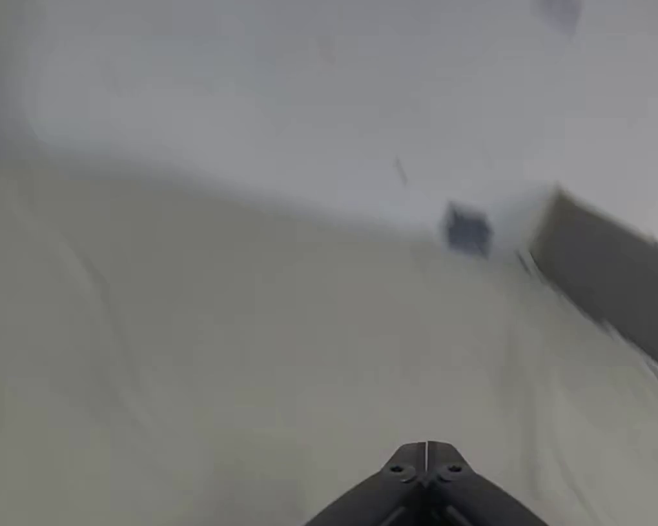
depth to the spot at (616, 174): 1235 mm.
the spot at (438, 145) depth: 1145 mm.
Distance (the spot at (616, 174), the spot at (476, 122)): 760 mm.
